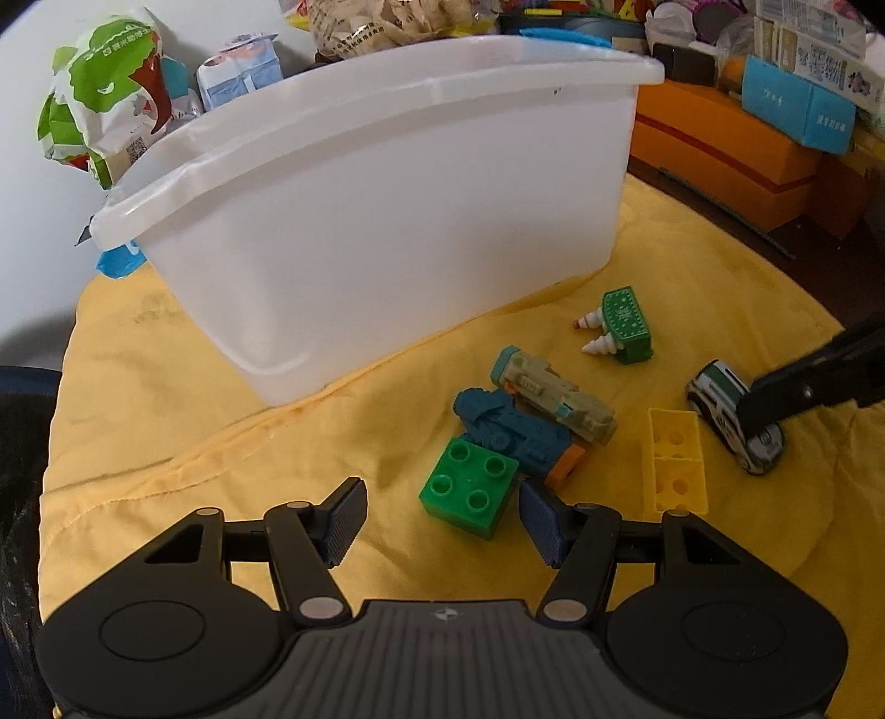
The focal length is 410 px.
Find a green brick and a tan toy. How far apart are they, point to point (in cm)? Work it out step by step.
Green brick: at (469, 487), depth ~ 14.6 cm
Tan toy: at (556, 396), depth ~ 15.9 cm
Gap in the image plane ~ 4.8 cm
Depth gap = 15.9 - 14.6 = 1.3 cm
Total distance = sqrt(gap in the image plane**2 + depth gap**2) = sqrt(4.8**2 + 1.3**2) = 5.0 cm
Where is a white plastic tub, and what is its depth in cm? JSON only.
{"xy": [386, 183], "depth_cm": 12.9}
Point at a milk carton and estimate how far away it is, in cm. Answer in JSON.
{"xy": [238, 72], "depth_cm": 31.4}
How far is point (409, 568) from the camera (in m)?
0.144
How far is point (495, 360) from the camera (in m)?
0.194
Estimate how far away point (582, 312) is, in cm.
20.4
